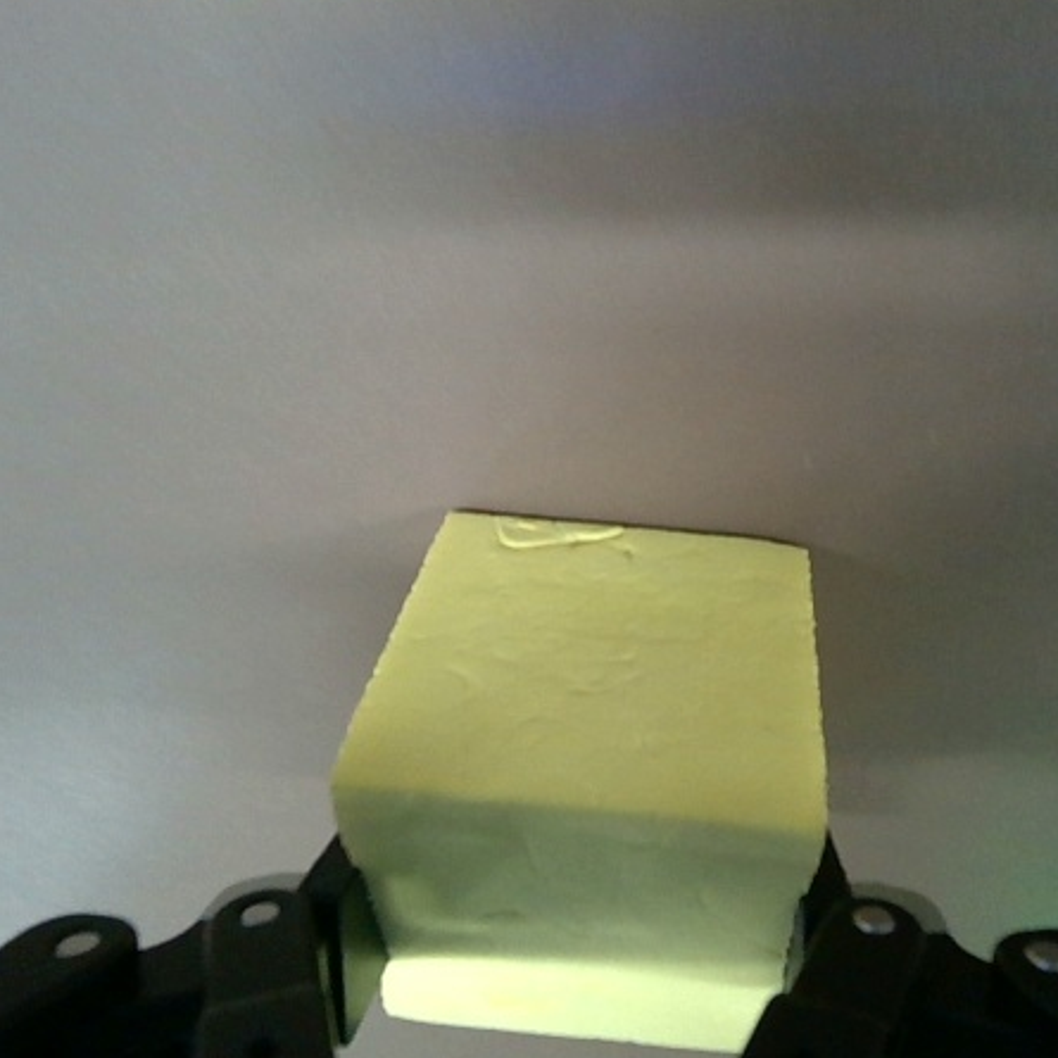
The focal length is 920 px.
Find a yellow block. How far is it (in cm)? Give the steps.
Location: (581, 781)
Edge pixels: (340, 756), (823, 803)
Apparent span = sqrt((823 - 340)**2 + (803 - 756)**2) = 485 px
Physical span ~ 6.1 cm
Distance = focal length * physical span / apparent span = 920 * 6.1 / 485 = 11.6 cm
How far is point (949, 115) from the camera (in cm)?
11.8
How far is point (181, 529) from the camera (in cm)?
16.9
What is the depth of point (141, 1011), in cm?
10.2
